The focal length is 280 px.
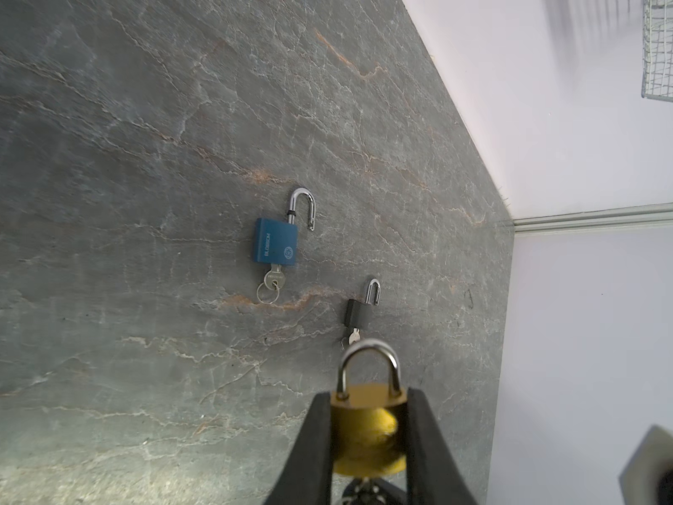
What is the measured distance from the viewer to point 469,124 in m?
0.564

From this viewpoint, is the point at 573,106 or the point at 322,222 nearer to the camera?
the point at 322,222

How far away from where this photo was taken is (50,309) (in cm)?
17.1

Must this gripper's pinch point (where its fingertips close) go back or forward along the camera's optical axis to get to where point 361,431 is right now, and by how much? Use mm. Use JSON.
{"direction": "back", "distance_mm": 17}

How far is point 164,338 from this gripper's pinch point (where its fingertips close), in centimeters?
16.6

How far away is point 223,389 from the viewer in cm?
22.9

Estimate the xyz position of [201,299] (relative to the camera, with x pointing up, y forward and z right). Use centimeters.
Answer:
(-3.2, 22.1, -9.8)

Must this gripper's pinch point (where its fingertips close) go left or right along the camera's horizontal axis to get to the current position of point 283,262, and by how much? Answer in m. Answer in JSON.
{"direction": "left", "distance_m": 0.052}

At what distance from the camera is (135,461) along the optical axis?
0.193 metres

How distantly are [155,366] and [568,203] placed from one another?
89.5 cm

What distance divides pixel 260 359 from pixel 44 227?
15.7 centimetres

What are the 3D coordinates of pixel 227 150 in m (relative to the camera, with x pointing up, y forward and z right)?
(0.077, 0.236, -0.086)

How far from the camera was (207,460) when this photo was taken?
0.722 ft

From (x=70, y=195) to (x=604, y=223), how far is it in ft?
3.141

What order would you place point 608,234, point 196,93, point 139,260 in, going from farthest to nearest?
1. point 608,234
2. point 196,93
3. point 139,260

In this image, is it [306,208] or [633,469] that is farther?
[306,208]

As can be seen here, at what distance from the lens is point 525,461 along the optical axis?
58.0cm

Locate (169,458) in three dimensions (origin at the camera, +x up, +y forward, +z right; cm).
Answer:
(-13.0, 20.5, -11.2)

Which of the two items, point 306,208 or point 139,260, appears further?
point 306,208

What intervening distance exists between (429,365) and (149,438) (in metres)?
0.356

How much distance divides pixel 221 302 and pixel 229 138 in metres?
0.123

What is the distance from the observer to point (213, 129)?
23.0cm

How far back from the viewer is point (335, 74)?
31.7cm

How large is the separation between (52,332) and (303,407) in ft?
0.624

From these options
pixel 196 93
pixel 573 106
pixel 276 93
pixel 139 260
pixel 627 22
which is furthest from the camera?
pixel 573 106

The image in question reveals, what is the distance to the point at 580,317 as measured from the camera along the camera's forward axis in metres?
0.619

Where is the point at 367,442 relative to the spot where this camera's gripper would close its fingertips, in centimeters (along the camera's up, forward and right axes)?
(0.2, -1.8, 0.0)
